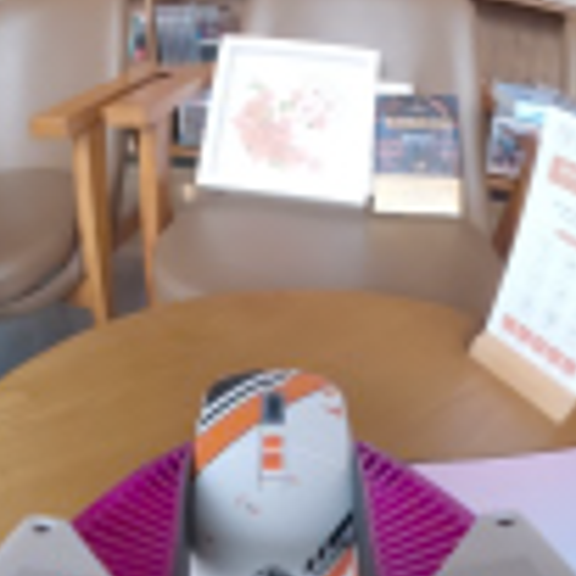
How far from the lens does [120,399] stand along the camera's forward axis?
341 millimetres

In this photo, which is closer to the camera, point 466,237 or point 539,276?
point 539,276

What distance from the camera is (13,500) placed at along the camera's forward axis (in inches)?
10.29

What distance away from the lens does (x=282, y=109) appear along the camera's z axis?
0.80 meters

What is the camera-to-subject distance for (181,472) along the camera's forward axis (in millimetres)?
129

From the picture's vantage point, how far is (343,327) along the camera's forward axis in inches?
16.37

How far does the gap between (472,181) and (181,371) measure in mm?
628

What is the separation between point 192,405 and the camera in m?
0.34

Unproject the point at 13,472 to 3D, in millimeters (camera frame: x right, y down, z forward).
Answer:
(-185, 129, 279)

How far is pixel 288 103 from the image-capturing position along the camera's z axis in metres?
0.80

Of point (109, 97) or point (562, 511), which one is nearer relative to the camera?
point (562, 511)

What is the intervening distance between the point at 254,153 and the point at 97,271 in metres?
0.33

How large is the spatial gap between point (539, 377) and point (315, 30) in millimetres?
732

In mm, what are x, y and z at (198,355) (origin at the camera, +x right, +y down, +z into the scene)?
(-71, 54, 383)

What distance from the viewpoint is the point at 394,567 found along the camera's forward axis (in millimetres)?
88

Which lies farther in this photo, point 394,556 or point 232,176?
point 232,176

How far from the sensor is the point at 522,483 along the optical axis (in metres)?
0.29

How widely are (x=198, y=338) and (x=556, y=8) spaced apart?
175.6cm

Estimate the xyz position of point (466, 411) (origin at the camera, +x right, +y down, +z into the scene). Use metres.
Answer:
(0.134, 0.093, 0.342)

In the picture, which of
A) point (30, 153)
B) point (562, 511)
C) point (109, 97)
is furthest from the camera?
point (30, 153)

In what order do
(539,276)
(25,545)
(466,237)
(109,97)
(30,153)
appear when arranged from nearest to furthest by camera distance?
(25,545)
(539,276)
(109,97)
(466,237)
(30,153)

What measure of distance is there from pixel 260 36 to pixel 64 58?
1.369 feet

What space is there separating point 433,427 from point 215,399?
0.23 meters
